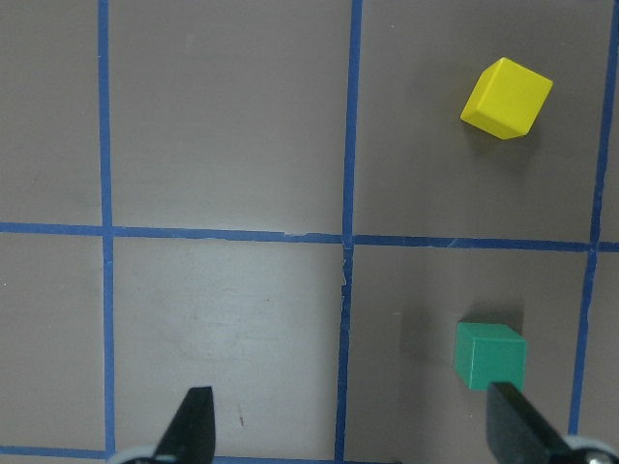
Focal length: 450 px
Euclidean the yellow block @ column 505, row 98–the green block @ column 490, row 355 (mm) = 225
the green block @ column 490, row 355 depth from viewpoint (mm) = 403
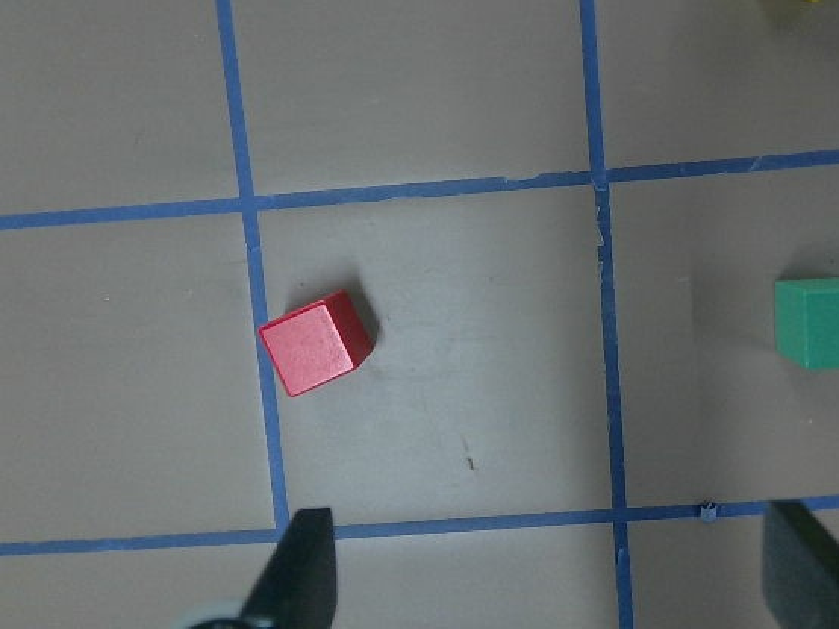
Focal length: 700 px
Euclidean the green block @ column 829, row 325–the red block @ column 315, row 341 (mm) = 316
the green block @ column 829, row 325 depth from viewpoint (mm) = 427
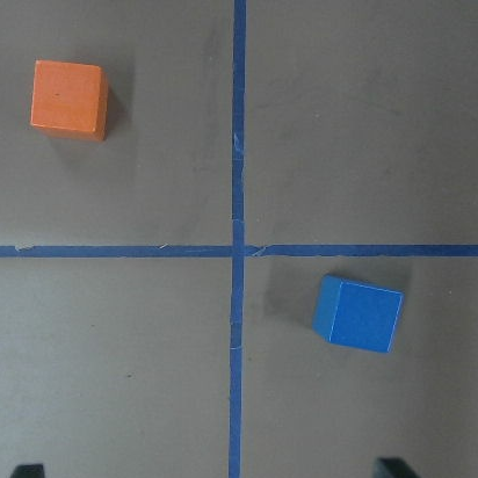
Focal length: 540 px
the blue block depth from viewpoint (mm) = 415
